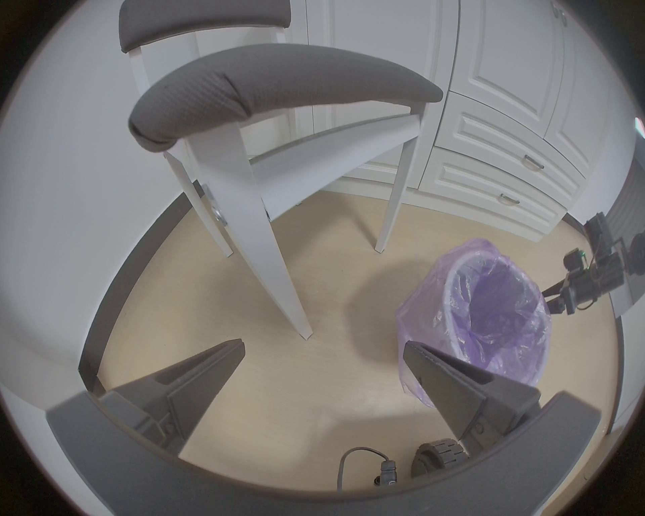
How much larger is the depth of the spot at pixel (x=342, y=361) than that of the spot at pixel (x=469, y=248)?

Approximately 12.4 cm

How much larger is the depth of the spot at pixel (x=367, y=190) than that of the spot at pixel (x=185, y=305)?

Approximately 23.0 cm

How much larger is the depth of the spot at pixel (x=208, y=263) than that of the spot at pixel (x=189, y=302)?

Approximately 8.3 cm

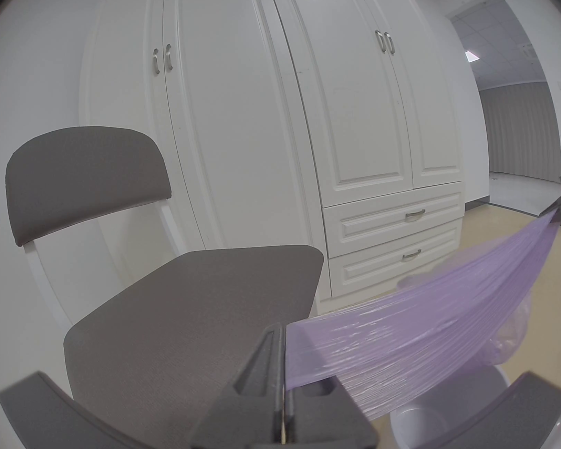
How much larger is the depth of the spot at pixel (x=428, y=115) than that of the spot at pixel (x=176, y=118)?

Approximately 8.5 cm

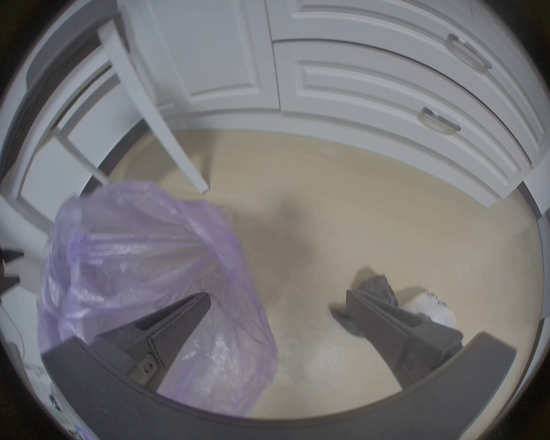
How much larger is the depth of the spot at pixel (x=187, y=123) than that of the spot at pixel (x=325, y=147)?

Approximately 14.7 cm

